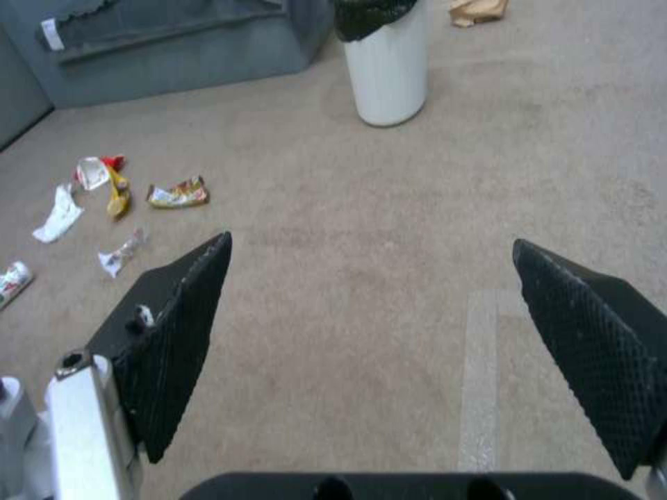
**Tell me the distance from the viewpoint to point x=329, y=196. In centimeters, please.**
81.5

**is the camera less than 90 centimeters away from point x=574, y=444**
yep

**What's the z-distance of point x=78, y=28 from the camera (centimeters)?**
137.9

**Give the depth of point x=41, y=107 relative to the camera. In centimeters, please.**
167.5

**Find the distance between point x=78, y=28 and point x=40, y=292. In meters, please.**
0.978

